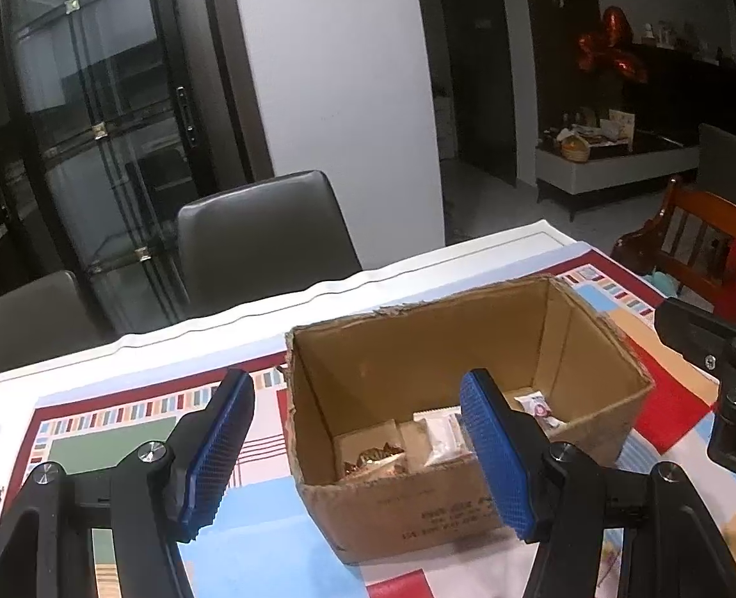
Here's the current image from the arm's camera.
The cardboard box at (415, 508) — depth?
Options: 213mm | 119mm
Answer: 213mm
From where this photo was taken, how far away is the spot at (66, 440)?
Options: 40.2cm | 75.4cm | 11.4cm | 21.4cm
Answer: 40.2cm
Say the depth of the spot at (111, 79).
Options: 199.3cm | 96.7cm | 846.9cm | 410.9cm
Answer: 96.7cm
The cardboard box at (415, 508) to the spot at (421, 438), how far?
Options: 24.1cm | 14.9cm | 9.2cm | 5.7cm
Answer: 14.9cm
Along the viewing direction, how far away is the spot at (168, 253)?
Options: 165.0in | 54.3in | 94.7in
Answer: 54.3in
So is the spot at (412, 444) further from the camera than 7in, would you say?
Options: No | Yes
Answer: Yes
